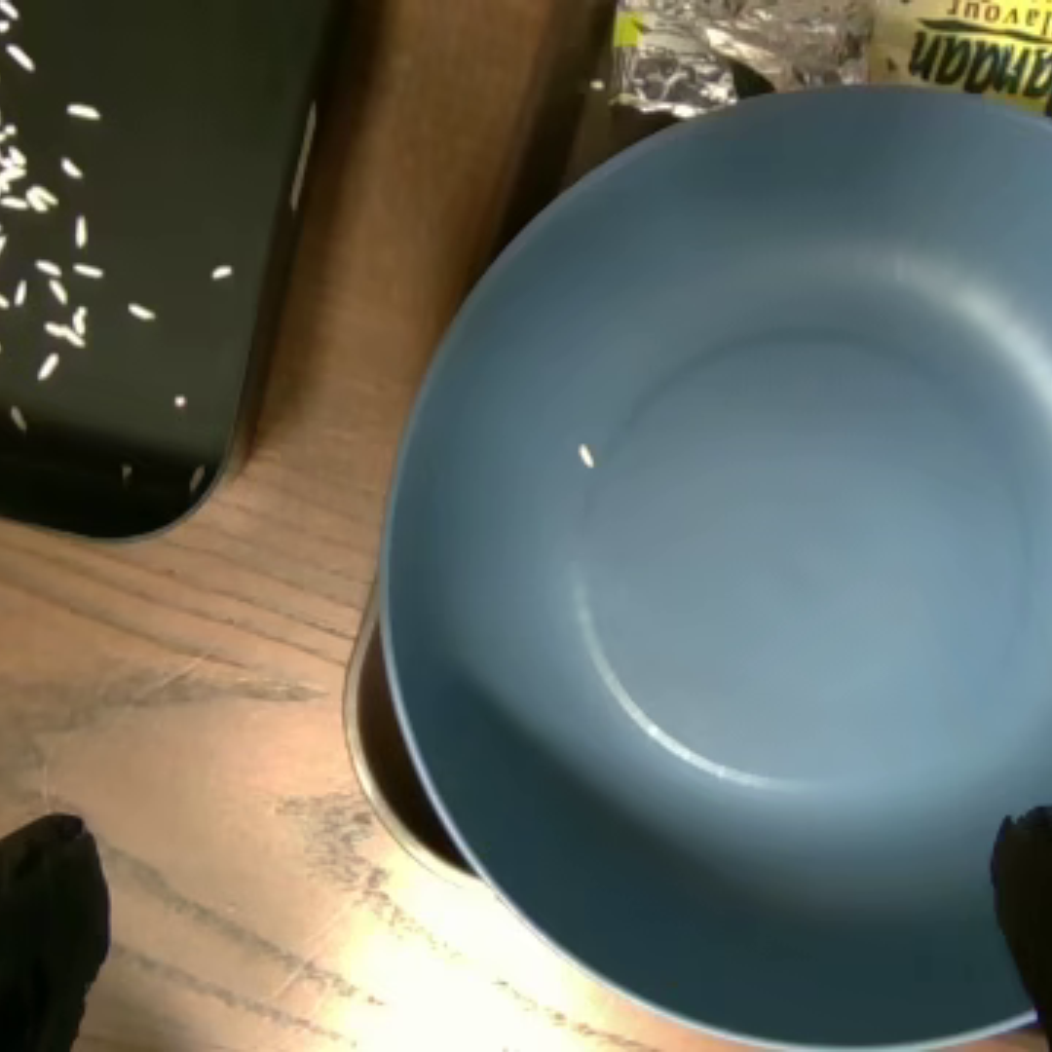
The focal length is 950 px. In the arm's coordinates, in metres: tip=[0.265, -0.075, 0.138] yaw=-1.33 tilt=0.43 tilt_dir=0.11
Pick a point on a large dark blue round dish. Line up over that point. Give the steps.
Large dark blue round dish: at (866, 542)
Where the gripper would land: (507, 650)
Offset right in the image ≈ 0.092 m
Offset up in the image ≈ 0.026 m
Image right, in the arm's axes = (cos(yaw), sin(yaw)) = (cos(-1.33), sin(-1.33)) = (0.238, -0.971)
Image up, in the arm's axes = (-sin(yaw), cos(yaw)) = (0.971, 0.238)
Move = offset right · image right + offset up · image up = 0.092 · (0.238, -0.971) + 0.026 · (0.971, 0.238) = (0.047, -0.083) m
Goal = tip + move = (0.265, -0.075) + (0.047, -0.083) = (0.312, -0.158) m
Length of the move = √(0.047² + (-0.083)²) = 0.095 m
Lined up to begin with (within 0.02 m)? 0.095 ≥ 0.02, so no
